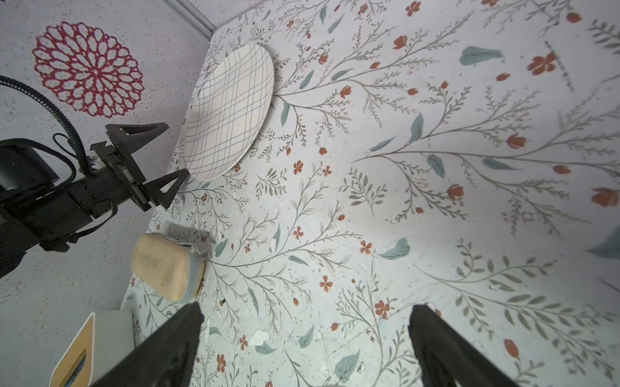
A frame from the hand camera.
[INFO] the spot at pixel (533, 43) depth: 183 millimeters
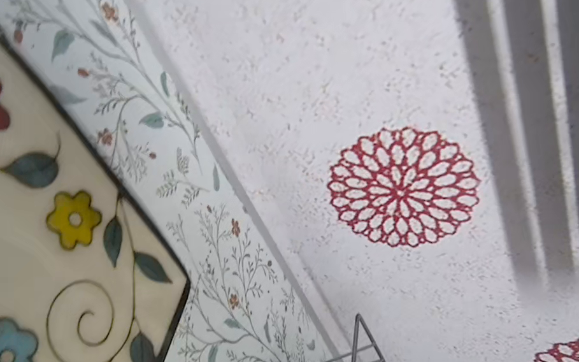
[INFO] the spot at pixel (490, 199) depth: 502 millimeters
